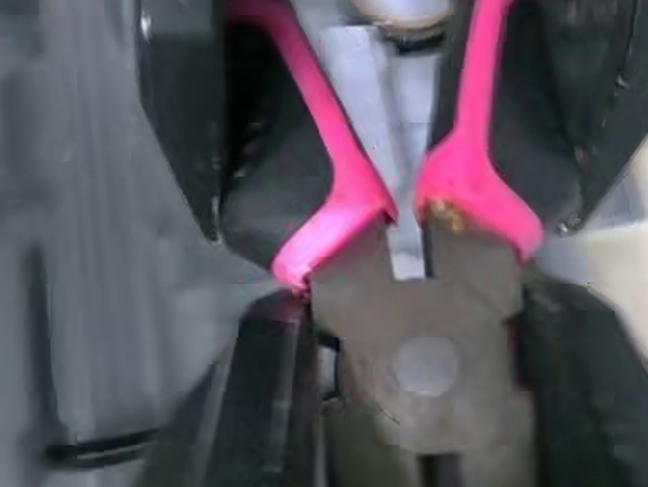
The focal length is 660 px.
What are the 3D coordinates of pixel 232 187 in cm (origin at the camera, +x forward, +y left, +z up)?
(7.8, 1.1, 0.7)

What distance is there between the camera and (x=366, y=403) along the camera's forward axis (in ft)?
0.24

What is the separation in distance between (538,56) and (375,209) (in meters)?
0.03

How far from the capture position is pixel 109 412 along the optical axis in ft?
0.55

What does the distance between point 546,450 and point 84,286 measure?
13.8cm

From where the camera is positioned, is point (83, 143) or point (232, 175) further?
point (83, 143)

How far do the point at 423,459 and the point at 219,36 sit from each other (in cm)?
4.9

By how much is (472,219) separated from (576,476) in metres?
0.03

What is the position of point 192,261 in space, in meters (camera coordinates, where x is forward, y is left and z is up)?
(0.177, 0.035, -0.005)

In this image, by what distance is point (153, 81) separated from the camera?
0.219 feet

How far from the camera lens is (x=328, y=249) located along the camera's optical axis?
76 millimetres

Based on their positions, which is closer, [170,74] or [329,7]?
[170,74]

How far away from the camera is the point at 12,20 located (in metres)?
0.19

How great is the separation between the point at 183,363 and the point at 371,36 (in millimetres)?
108

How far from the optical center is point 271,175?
0.256 ft

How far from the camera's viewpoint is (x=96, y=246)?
17.9 cm

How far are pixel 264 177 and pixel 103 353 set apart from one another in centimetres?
11.2

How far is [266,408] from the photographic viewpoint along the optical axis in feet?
0.21

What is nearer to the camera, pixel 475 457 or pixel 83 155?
pixel 475 457

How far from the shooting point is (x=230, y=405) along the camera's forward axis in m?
0.07

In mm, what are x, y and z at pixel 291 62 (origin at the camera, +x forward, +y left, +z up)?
(82, 4, 22)
